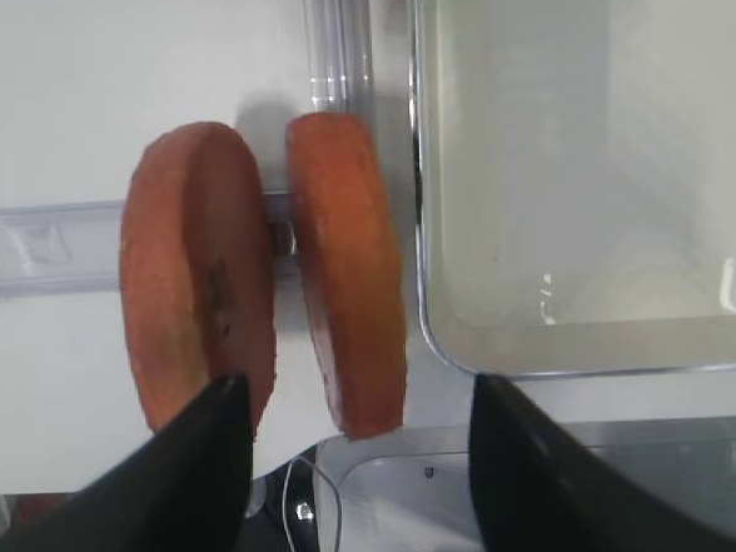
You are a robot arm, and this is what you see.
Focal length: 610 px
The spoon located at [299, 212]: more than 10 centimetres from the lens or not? not in the image
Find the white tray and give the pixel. [543, 172]
